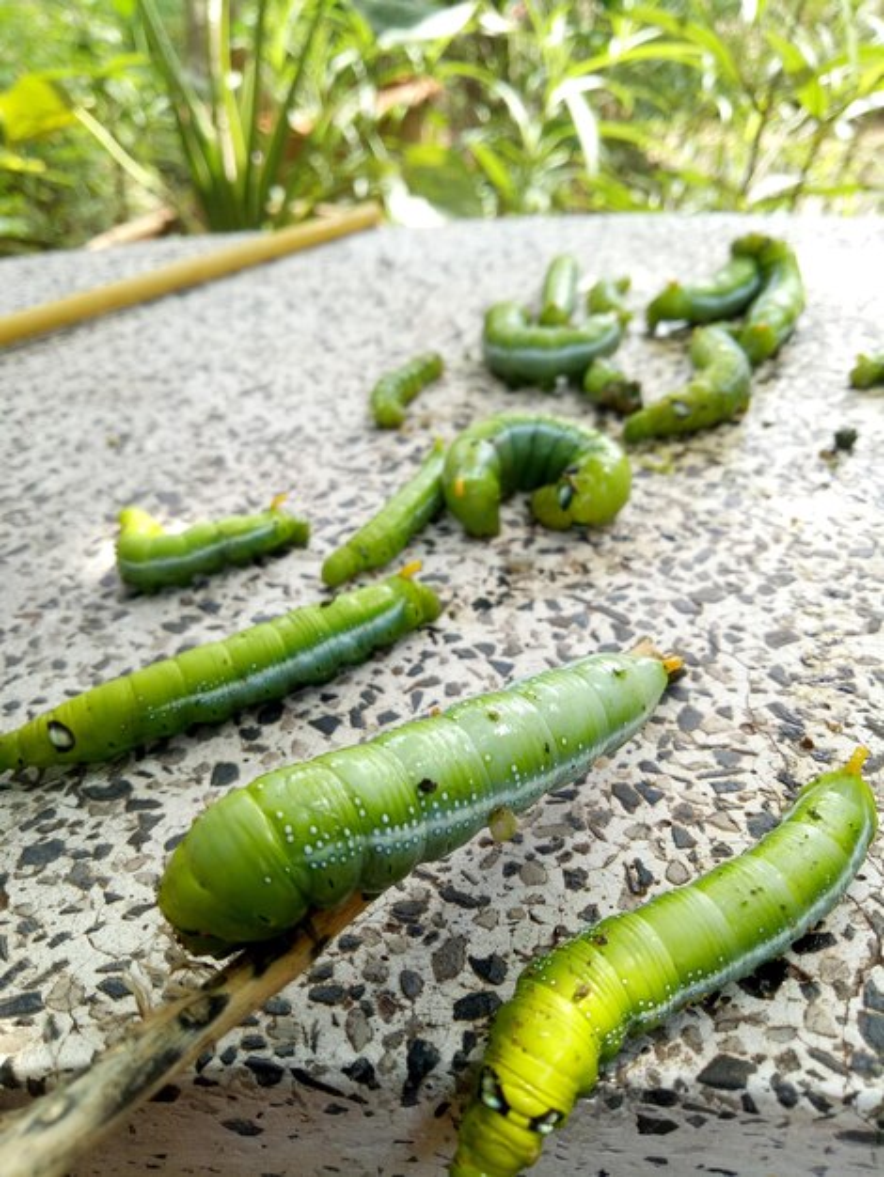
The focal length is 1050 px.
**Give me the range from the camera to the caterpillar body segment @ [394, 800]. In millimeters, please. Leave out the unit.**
123

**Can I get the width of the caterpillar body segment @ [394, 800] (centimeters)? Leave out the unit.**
1.5

